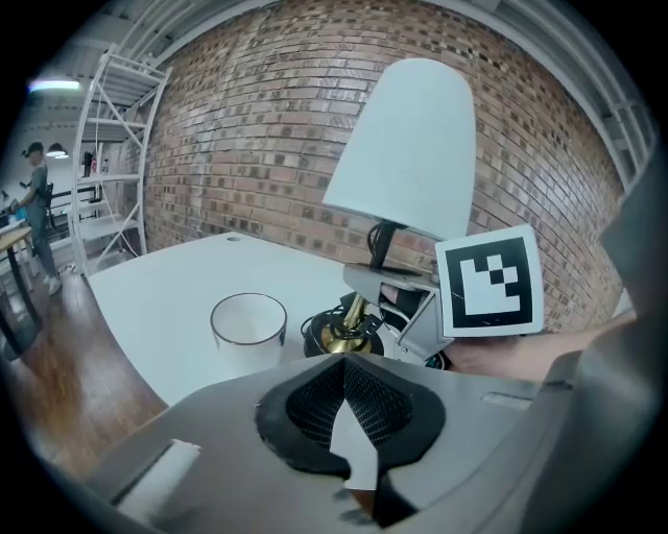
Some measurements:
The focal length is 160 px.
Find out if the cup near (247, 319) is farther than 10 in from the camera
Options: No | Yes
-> No
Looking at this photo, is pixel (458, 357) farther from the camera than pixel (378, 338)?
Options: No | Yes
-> No
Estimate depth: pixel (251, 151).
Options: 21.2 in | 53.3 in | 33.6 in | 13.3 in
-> 21.2 in
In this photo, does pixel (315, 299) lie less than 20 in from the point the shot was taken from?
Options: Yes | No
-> Yes
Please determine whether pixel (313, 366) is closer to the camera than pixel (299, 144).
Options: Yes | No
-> Yes
